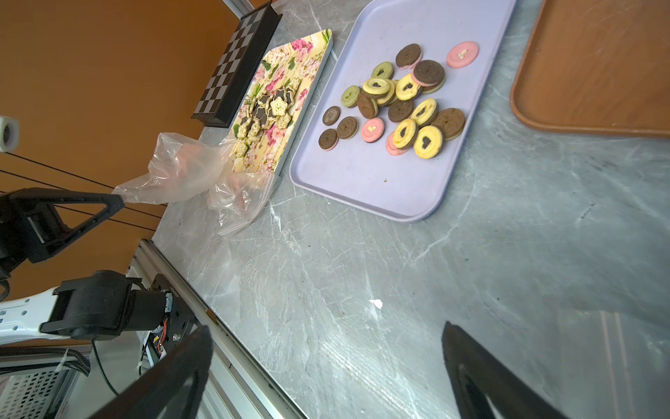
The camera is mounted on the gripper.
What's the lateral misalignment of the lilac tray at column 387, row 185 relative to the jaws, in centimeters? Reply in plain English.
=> Compared with the fingertips, the lilac tray at column 387, row 185 sits off to the side by 7 centimeters to the right.
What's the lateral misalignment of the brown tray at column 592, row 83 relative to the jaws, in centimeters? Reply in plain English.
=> Compared with the fingertips, the brown tray at column 592, row 83 sits off to the side by 21 centimeters to the right.
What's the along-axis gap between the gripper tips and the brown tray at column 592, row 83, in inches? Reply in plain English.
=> Projected onto the approach axis, the distance from the fingertips to the brown tray at column 592, row 83 comes to 6 inches.
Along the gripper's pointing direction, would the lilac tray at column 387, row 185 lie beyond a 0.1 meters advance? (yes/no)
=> Yes
